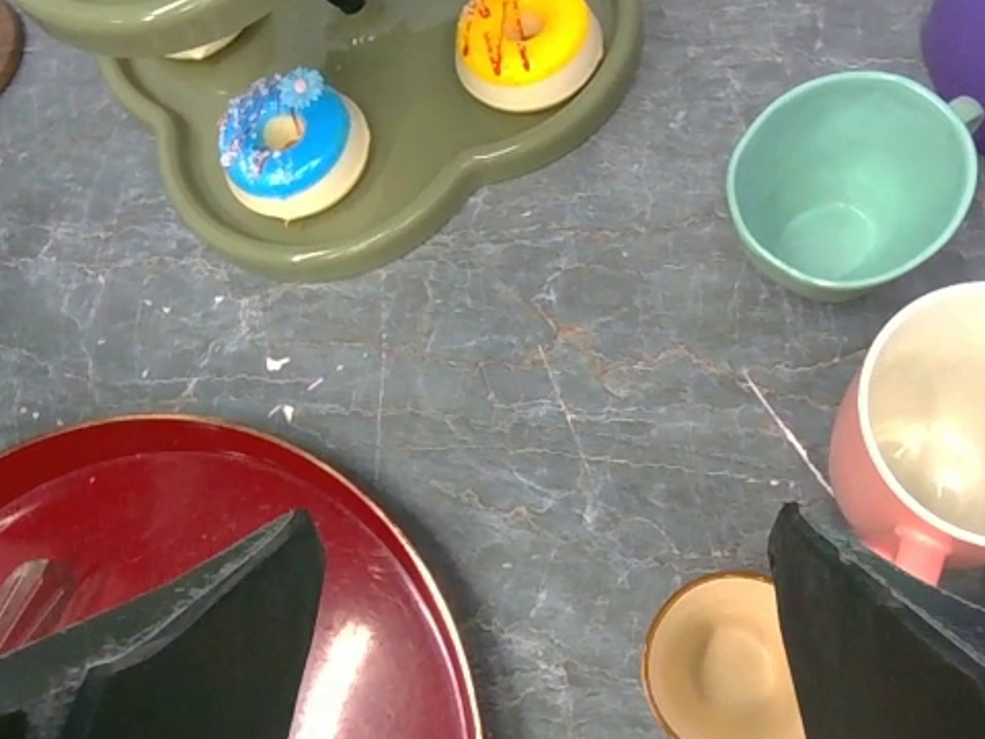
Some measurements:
With the least rotation, the arm should get the blue-iced sprinkle donut off the edge of the image. Should the camera yaw left or right?
right
To get the blue-iced sprinkle donut centred in the shot as soon as possible, should the camera turn right or left?
left
